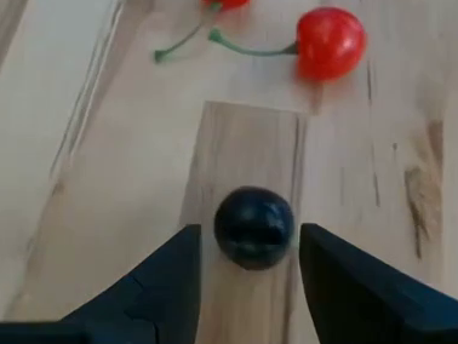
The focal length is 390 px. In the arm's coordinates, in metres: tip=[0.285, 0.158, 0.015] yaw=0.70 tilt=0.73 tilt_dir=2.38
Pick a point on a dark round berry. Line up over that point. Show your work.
Dark round berry: at (253, 227)
Spot straight below the gripper: (256, 244)
Gap right in the image ≈ -0.001 m
Gap up in the image ≈ 0.005 m
Image right, in the arm's axes = (cos(yaw), sin(yaw)) = (cos(0.70), sin(0.70)) = (0.765, 0.644)
Image up, in the arm's axes = (-sin(yaw), cos(yaw)) = (-0.644, 0.765)
Move = gap right × image right + gap up × image up = -0.001 × (0.765, 0.644) + 0.005 × (-0.644, 0.765) = (-0.004, 0.003) m
New position = tip + move = (0.285, 0.158) + (-0.004, 0.003) = (0.281, 0.161) m
Distance to move = √((-0.004)² + 0.003²) = 0.005 m
Lined up before the move (within 0.02 m)? 0.005 < 0.02, so yes
